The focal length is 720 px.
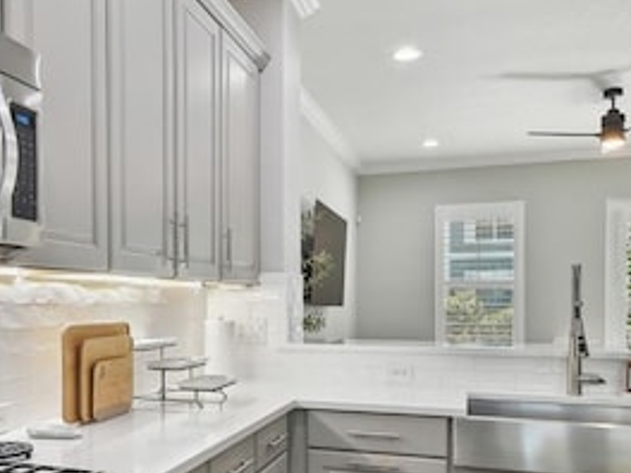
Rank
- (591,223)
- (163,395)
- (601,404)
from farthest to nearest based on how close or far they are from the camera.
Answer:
(591,223) > (601,404) > (163,395)

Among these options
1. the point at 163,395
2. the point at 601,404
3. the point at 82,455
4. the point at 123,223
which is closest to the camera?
the point at 82,455

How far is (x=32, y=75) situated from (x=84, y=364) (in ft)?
3.14

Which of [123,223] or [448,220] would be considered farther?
[448,220]

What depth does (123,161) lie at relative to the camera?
2.07 meters

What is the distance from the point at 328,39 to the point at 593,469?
2683 millimetres

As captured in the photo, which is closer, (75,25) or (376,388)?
(75,25)

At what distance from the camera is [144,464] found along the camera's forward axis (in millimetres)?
1614

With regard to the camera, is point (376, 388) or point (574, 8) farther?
point (574, 8)

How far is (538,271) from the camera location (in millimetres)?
7543

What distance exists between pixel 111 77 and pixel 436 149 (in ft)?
18.1

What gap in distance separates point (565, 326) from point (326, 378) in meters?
4.77

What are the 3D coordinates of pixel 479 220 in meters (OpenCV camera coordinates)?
(1.62, -0.13, 7.75)

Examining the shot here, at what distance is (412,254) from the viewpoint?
7874 mm

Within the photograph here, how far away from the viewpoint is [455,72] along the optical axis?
16.2 ft

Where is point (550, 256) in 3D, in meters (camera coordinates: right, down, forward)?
(2.25, 0.23, 7.54)

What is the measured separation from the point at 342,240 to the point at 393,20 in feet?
7.90

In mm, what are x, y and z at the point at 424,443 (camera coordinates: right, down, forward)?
(393, 778, 2738)

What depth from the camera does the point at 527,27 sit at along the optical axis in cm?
420

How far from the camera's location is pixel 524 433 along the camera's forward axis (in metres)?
2.64

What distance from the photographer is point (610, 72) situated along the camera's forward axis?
16.7 ft

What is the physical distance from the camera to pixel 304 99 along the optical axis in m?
5.32

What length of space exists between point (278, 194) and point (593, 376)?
1562 mm
